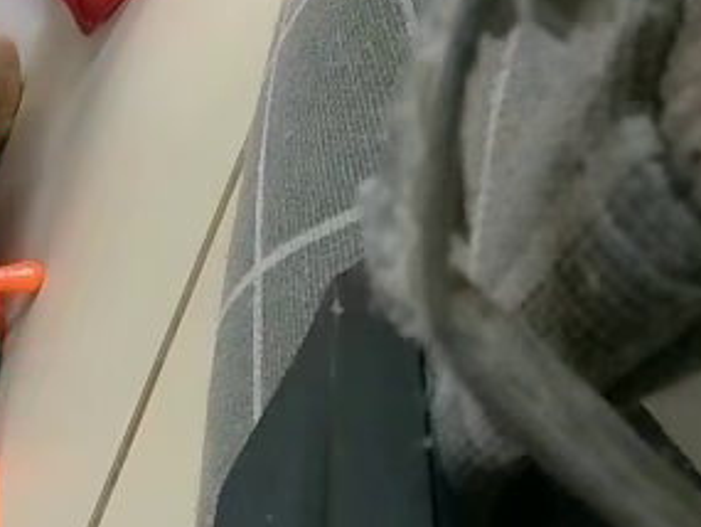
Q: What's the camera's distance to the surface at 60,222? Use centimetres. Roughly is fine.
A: 38 centimetres.
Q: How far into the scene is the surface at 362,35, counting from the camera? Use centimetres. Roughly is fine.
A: 13 centimetres.
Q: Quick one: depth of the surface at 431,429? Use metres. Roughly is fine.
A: 0.06 metres.
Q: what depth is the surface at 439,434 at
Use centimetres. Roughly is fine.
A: 6 centimetres.
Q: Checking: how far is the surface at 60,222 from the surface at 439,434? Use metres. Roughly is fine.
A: 0.34 metres.
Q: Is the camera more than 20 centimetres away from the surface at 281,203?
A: No.
